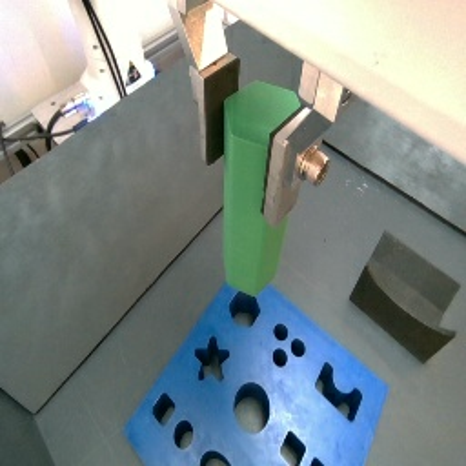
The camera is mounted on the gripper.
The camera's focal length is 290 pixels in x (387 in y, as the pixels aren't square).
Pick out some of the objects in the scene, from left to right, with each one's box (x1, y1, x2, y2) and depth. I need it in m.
blue board with holes: [126, 286, 388, 466]; 0.352 m
dark gray curved block: [350, 233, 459, 362]; 0.455 m

